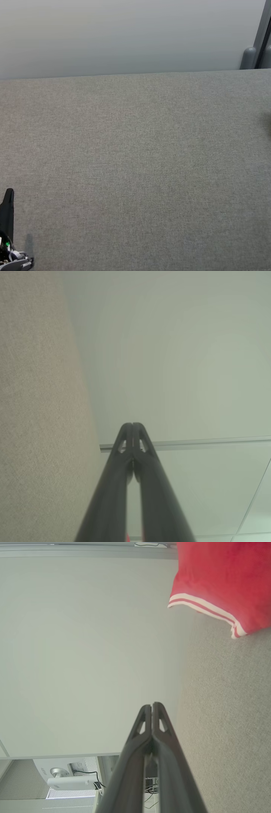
Input: Verify: the spot at x=213, y=659 has smaller depth from the camera than the spot at x=101, y=720. Return a boolean.
Output: True
Input: I'd like to know the distance between the garment at x=230, y=583 and the spot at x=203, y=590. [metres] A rough figure will do. Just the number.
Output: 0.04
Input: Of the two, the garment at x=230, y=583 and the spot at x=203, y=590, which one is farther back?
Output: spot at x=203, y=590
Input: Which object lies further away from the lens, the spot at x=256, y=738 or the spot at x=99, y=710?
Output: spot at x=99, y=710
Input: whats closer to the camera the spot at x=201, y=607 or the spot at x=261, y=641
Output: spot at x=261, y=641
Input: So how far is the spot at x=261, y=641 from the spot at x=101, y=720? [metres] A rough figure will do. Just the number.
Output: 0.78
